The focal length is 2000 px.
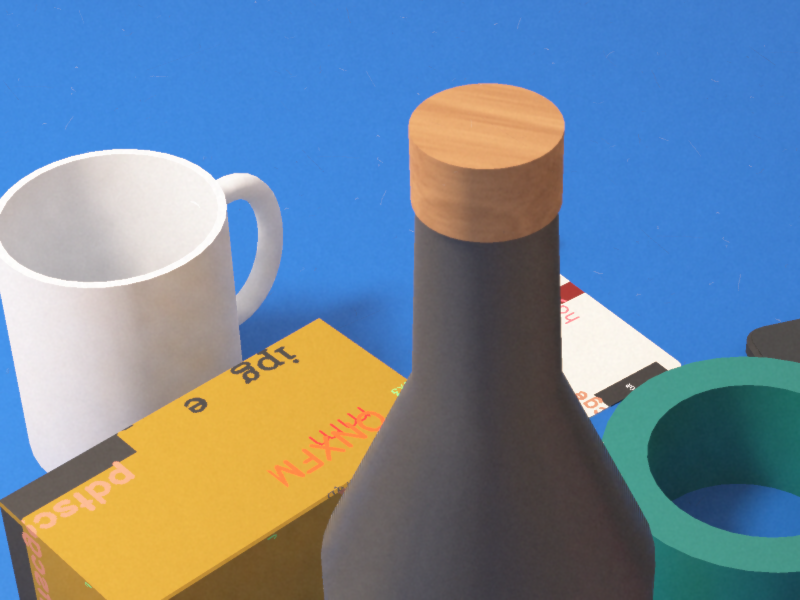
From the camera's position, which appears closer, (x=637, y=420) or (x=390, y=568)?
(x=390, y=568)

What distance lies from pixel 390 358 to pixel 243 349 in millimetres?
60

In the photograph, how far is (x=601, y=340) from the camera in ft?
2.635

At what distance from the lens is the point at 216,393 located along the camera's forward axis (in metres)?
0.668

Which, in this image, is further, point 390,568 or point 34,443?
point 34,443

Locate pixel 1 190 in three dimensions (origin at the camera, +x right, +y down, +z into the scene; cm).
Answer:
(-18.0, -4.9, 90.0)

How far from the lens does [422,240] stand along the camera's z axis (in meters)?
0.393

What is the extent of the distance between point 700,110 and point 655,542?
1.102 ft

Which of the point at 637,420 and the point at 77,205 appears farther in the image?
the point at 77,205

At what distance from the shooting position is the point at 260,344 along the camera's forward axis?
0.809m

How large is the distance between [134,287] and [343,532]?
10.17 inches

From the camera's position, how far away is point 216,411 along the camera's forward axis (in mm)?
660

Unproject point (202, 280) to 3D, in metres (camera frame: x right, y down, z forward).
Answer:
(-0.069, -0.007, 0.700)

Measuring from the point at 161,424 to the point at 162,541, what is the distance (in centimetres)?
5.4

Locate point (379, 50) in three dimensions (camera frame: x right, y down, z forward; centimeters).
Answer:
(-1.0, -12.3, 98.7)

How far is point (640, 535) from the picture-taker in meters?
0.444

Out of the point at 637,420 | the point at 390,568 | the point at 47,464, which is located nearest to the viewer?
the point at 390,568

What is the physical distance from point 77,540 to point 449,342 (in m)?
0.250

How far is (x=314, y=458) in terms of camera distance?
641 millimetres

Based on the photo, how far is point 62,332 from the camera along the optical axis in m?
0.695

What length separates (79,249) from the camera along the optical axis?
764 mm

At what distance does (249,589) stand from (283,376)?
0.083m

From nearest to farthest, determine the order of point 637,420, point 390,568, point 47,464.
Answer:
point 390,568 < point 637,420 < point 47,464
